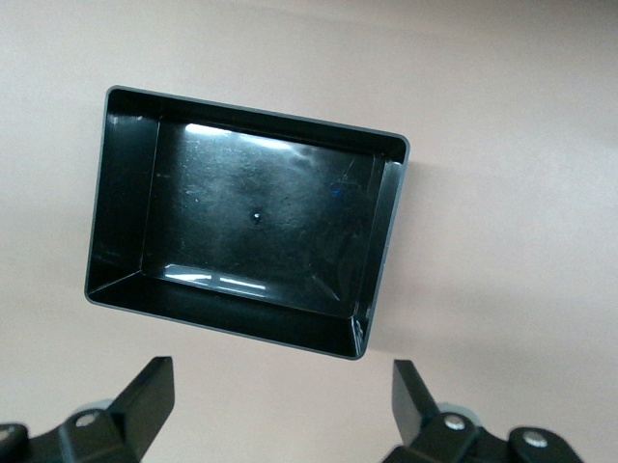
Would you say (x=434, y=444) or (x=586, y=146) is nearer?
(x=434, y=444)

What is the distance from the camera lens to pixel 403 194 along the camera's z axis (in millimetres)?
477

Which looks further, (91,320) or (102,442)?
(91,320)

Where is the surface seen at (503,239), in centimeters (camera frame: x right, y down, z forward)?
(24.3, 0.8, 47.0)

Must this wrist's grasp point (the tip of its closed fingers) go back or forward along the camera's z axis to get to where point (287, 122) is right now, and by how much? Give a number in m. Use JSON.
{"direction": "forward", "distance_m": 0.213}

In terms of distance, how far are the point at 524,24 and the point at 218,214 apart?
438 mm

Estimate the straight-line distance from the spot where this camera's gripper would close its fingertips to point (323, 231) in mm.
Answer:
314

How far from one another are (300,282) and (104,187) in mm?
251

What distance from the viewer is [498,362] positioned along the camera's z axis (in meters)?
0.49

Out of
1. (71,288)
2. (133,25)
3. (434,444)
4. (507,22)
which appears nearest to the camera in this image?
(434,444)

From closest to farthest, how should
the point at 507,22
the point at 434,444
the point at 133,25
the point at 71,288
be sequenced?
1. the point at 434,444
2. the point at 507,22
3. the point at 133,25
4. the point at 71,288

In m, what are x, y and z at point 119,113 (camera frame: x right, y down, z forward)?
(-0.208, -0.129, 0.401)

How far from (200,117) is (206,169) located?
0.06 metres

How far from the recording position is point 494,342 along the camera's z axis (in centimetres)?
48.4

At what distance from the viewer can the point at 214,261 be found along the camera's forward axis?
48.7 cm

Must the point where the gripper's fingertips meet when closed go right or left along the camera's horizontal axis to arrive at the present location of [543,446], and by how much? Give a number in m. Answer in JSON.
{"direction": "right", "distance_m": 0.069}

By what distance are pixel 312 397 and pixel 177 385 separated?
19.3cm

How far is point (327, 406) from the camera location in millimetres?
513

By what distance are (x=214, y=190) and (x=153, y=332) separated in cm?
22.4

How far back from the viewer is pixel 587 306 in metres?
0.47

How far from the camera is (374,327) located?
0.50 meters

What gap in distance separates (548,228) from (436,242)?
0.14 m

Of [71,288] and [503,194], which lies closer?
[503,194]

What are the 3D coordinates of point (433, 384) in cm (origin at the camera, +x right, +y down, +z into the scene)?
(16.3, 20.3, 49.7)

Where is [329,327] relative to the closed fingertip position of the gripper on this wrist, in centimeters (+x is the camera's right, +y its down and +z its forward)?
(3.3, 5.3, 28.2)

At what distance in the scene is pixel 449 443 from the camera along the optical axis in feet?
0.32

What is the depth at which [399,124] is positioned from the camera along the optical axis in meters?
0.47
